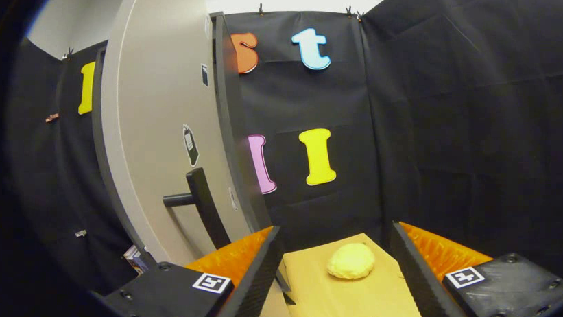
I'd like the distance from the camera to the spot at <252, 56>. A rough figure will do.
842 millimetres.
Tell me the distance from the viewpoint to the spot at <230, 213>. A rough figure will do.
321 millimetres.
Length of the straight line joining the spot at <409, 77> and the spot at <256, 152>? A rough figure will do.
703 millimetres.
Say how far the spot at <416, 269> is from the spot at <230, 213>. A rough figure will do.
280 millimetres.
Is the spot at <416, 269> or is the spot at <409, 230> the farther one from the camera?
The spot at <409, 230>.
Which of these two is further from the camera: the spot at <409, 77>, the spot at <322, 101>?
The spot at <322, 101>.
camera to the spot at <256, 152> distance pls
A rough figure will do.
899 millimetres.
